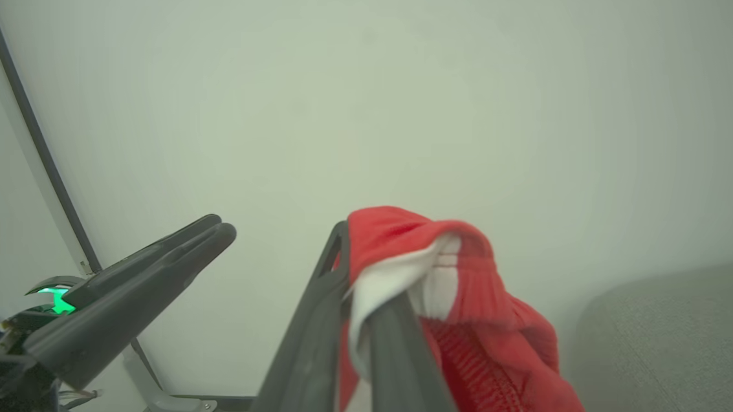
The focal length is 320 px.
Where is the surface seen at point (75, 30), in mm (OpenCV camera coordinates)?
(-558, -337, 604)

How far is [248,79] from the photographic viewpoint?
557 mm

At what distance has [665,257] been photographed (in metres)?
0.456

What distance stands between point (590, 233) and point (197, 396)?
1.058m

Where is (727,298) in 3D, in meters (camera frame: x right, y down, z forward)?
(0.434, 0.110, 0.350)

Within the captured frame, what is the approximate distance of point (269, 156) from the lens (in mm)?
601

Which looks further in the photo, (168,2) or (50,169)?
(50,169)

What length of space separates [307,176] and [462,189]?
278mm

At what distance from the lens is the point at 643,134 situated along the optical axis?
42.0 centimetres

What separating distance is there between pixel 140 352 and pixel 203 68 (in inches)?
31.01

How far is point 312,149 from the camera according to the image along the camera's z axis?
1.887 ft

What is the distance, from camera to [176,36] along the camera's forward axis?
21.99 inches

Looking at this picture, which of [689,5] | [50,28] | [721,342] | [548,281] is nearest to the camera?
[721,342]

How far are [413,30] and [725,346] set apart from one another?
521 mm

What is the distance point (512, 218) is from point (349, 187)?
280 millimetres

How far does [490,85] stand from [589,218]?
0.821ft

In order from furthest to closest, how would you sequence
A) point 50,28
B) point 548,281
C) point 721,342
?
1. point 50,28
2. point 548,281
3. point 721,342

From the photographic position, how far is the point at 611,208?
1.511ft

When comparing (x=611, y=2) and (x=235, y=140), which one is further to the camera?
(x=235, y=140)

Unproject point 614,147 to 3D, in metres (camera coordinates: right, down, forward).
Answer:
(0.347, -0.081, 0.436)

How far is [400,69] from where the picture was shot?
48.7 cm

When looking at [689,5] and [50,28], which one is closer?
[689,5]

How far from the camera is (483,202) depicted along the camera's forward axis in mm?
517
